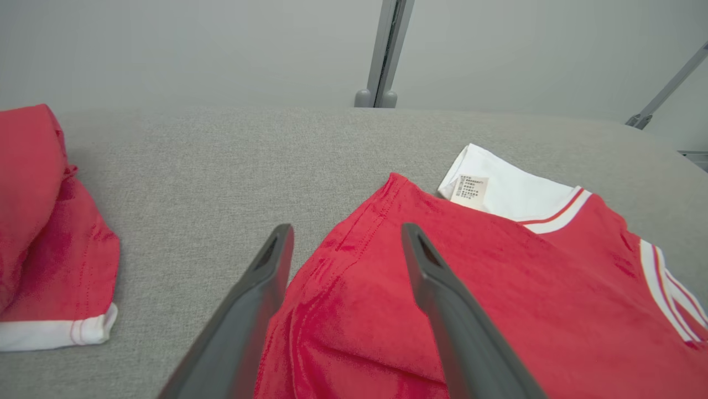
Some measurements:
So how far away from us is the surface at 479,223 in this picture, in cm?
22.2 cm

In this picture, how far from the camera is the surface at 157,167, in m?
0.242 m

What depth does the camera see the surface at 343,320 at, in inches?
6.3 in

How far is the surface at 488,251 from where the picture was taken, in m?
0.208 m

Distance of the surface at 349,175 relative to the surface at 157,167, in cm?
17.4 cm

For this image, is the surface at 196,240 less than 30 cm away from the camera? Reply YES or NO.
YES

